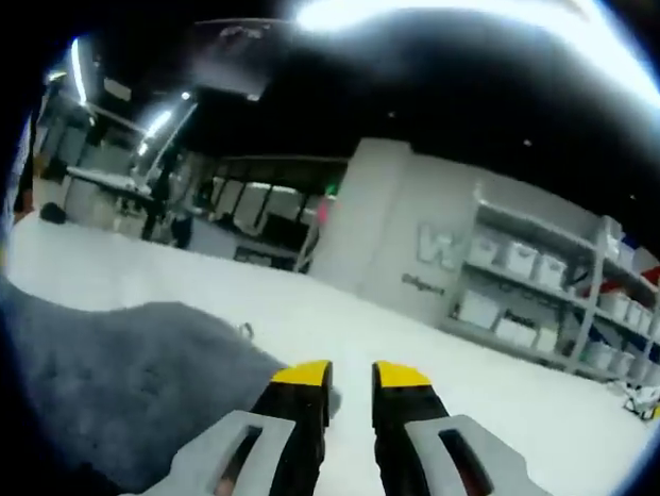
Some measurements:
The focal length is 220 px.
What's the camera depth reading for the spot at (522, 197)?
2.07 m.
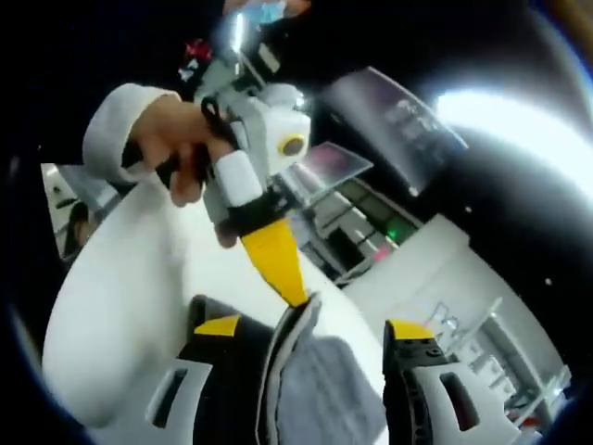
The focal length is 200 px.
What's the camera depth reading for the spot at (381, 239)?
3.77 m.
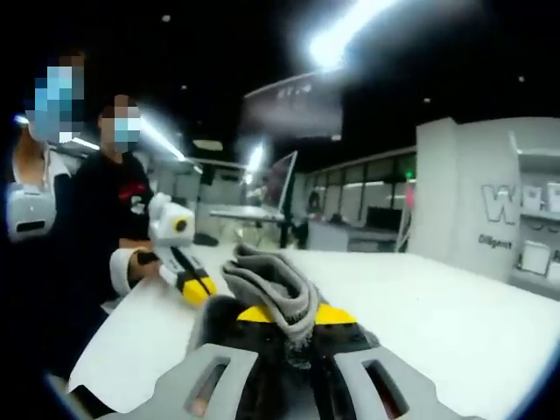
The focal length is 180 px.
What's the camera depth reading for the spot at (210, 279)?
0.27 m.
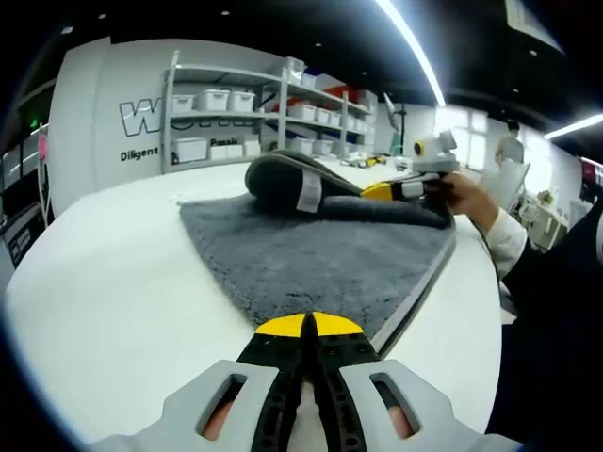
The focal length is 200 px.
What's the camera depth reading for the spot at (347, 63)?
3.16 m.
